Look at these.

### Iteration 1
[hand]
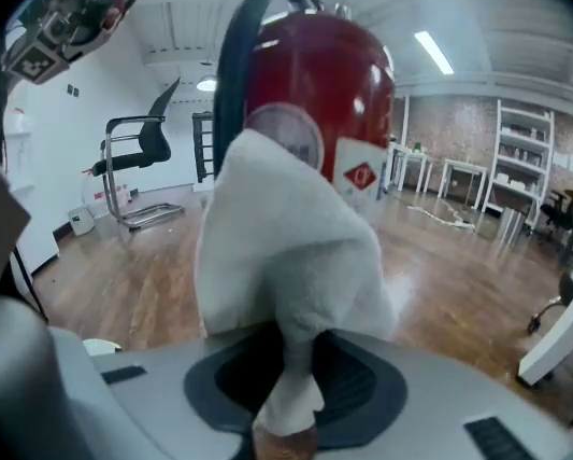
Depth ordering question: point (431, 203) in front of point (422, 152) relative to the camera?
yes
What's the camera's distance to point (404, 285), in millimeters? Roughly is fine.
421 mm
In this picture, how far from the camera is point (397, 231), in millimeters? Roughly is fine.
831 mm
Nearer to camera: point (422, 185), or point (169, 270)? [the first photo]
point (169, 270)

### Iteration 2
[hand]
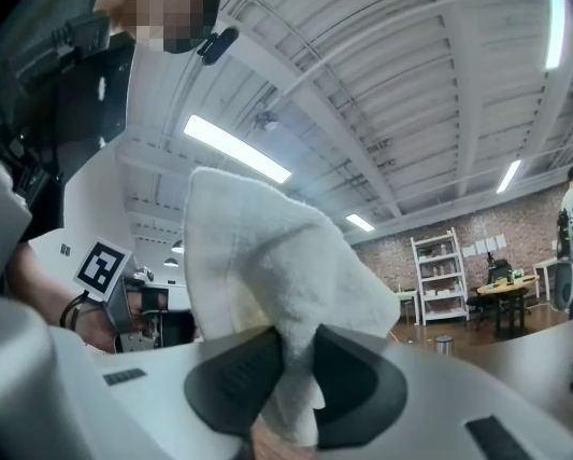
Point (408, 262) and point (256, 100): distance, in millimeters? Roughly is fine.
4867 mm
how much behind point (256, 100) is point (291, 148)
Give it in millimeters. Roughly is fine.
702 mm
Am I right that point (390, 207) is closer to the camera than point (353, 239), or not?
yes
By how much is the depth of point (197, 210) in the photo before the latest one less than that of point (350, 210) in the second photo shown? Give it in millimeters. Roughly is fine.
2968 mm
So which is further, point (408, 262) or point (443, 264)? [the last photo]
point (408, 262)
